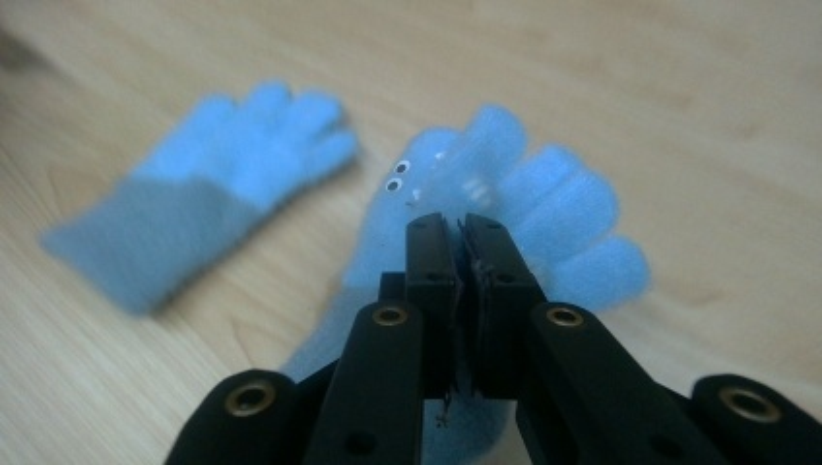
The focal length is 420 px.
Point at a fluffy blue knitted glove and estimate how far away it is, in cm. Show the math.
Location: (247, 150)
Opposite edges: (85, 274), (323, 93)
Apparent size = √((323 − 85)² + (274 − 93)²) = 299 px
True size ≈ 12.5 cm
Depth = focal length × true size / apparent size = 420 × 12.5 / 299 = 17.6 cm
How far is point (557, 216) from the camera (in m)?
0.124
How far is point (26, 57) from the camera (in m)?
0.236
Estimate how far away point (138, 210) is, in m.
0.172
